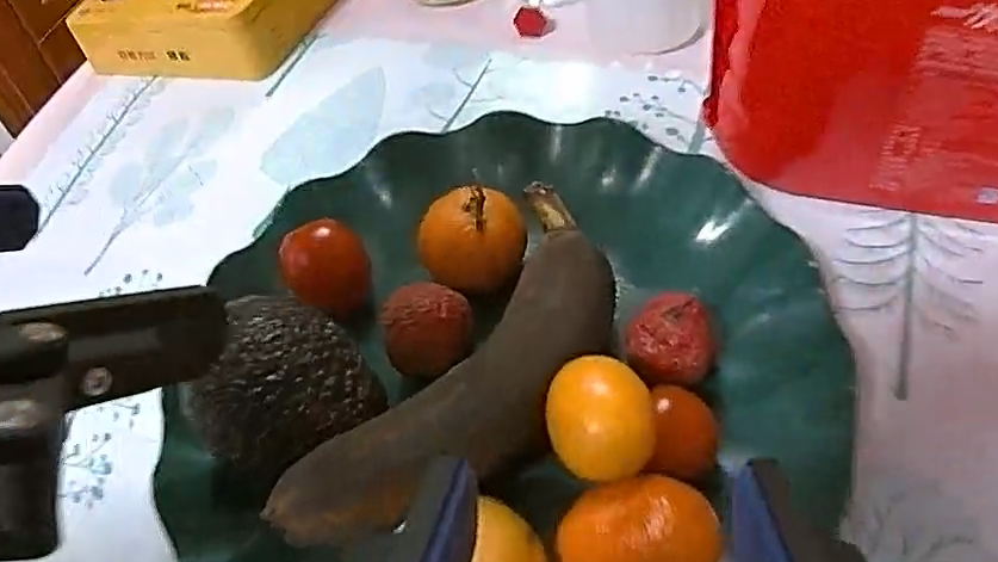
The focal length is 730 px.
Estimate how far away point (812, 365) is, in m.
0.225
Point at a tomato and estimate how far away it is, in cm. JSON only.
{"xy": [324, 266], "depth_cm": 25.0}
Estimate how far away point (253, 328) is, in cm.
20.1
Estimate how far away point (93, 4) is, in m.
0.370
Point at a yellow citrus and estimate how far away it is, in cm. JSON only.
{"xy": [599, 418], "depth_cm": 19.1}
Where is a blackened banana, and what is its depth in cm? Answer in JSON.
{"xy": [471, 409], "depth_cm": 19.9}
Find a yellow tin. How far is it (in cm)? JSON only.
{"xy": [209, 4], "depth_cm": 33.9}
